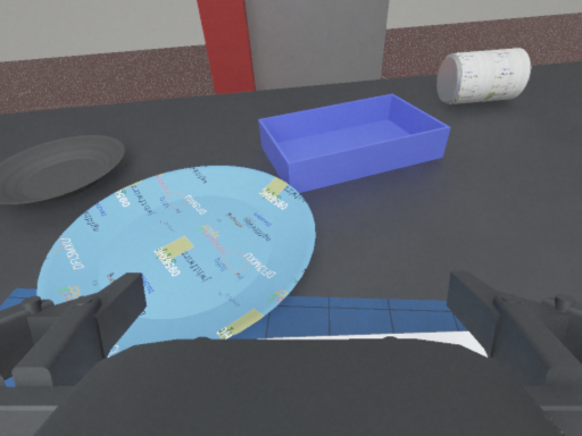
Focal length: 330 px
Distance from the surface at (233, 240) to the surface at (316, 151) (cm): 18.8
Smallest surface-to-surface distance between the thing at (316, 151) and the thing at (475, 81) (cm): 10.1
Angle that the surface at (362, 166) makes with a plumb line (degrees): 0
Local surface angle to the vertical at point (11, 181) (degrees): 62
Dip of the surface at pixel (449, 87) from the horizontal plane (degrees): 89
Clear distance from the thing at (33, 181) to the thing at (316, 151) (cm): 17.6
